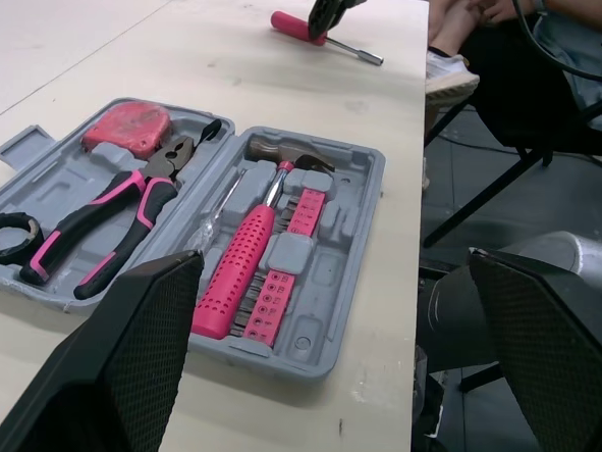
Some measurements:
**Taking the open tool case at pixel [327, 339] as the reference, how far behind it is point [177, 193] in depth? (Unit: millimetres)**
74 mm.

**Point [52, 134] nearer to the lens than point [62, 145]?**
No.

**What depth would a depth sensor at the camera report for point [397, 409]? (Unit: millimetres)**
194 mm.

**What's the distance from my viewpoint to point [91, 328]? (Unit: millimetres)**
64 mm.

